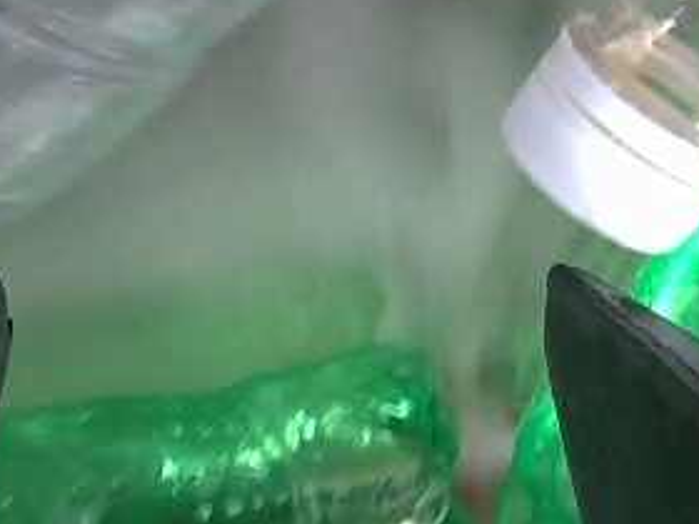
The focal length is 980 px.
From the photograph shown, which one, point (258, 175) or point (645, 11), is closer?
point (645, 11)

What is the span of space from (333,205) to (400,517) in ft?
0.182

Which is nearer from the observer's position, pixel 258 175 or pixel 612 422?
pixel 612 422

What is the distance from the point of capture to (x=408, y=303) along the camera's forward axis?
19.5cm

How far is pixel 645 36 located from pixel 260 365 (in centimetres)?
11.1

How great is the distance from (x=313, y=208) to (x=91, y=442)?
0.060 m

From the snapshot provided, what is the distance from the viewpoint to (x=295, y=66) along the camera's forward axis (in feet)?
0.522

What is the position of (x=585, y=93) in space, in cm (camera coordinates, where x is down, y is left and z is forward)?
(-2.1, -2.9, 12.3)

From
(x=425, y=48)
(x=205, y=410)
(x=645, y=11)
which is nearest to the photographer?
(x=645, y=11)

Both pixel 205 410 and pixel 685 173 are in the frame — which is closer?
pixel 685 173

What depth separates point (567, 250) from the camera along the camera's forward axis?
0.189m

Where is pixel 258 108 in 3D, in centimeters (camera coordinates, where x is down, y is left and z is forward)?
(-2.6, 1.6, 16.4)

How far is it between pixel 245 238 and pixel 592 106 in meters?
0.079

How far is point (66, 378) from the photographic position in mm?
202

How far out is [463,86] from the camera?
0.164 m

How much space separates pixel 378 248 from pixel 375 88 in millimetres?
35

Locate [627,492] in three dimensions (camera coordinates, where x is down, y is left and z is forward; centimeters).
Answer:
(2.6, -3.2, 11.8)

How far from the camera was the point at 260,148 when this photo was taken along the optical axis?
17.0 cm

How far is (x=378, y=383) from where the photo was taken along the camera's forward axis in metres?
0.181

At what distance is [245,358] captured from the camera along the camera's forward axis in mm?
202

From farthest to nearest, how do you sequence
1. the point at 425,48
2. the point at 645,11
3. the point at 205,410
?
1. the point at 205,410
2. the point at 425,48
3. the point at 645,11

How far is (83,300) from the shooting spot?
0.621ft

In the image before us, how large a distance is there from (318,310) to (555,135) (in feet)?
0.263
